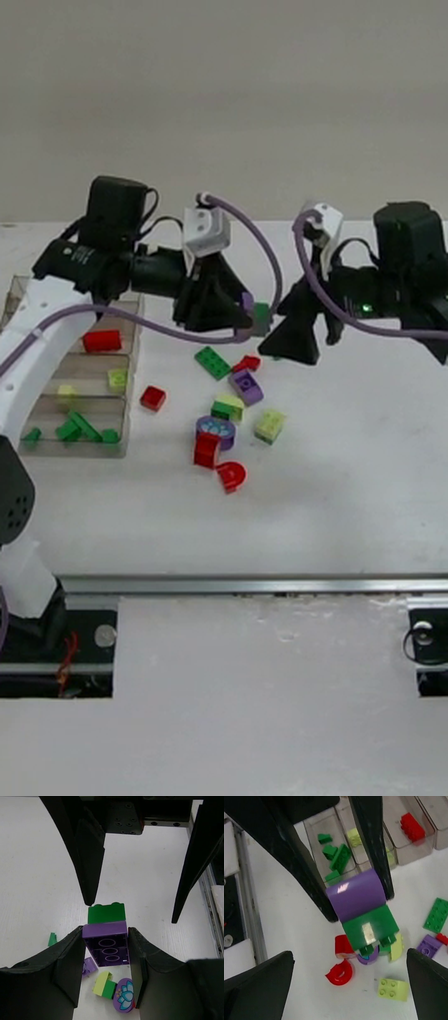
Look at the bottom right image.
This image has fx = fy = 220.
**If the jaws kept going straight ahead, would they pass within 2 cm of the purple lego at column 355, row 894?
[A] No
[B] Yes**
A

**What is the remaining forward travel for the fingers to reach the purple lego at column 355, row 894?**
0.7 in.

